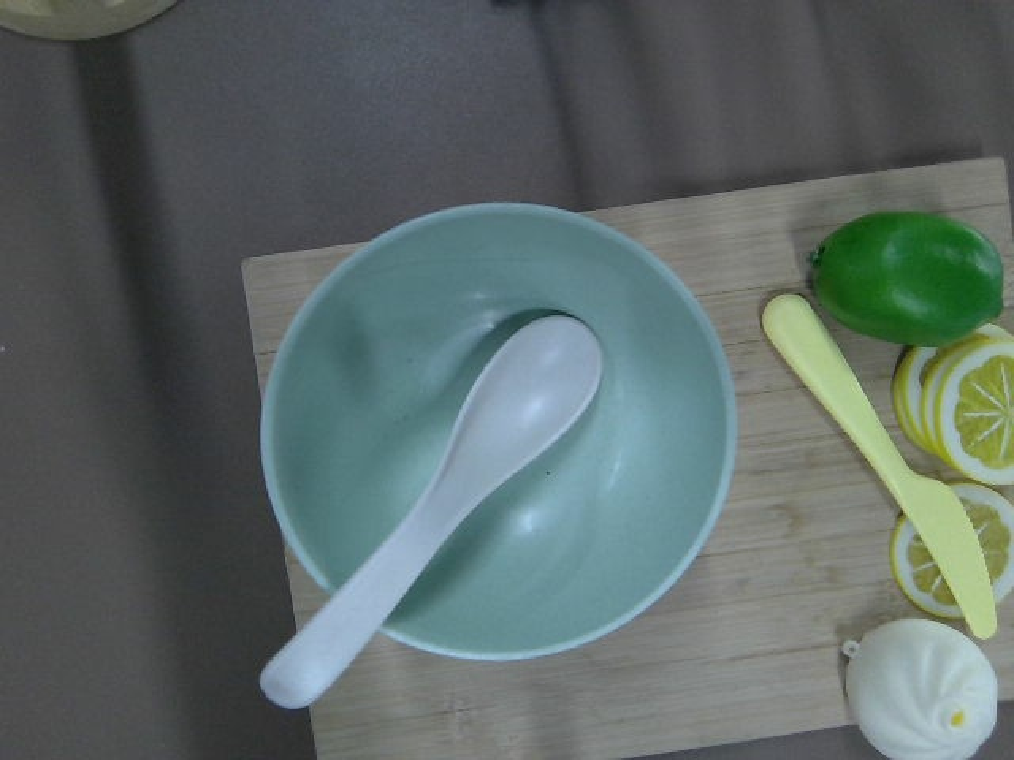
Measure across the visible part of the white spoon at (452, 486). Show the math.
True size ≈ 14.8 cm
Edges: (274, 700), (585, 327)
Apparent size = √((585 − 274)² + (700 − 327)²) = 486 px
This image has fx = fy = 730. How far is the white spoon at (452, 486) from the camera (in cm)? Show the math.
Depth = focal length × true size / apparent size = 730 × 14.8 / 486 = 22.2 cm
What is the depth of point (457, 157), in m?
0.322
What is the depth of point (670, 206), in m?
0.313
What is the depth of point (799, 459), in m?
0.318
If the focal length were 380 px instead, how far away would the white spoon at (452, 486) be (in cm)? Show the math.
Depth = focal length × true size / apparent size = 380 × 14.8 / 486 = 11.6 cm
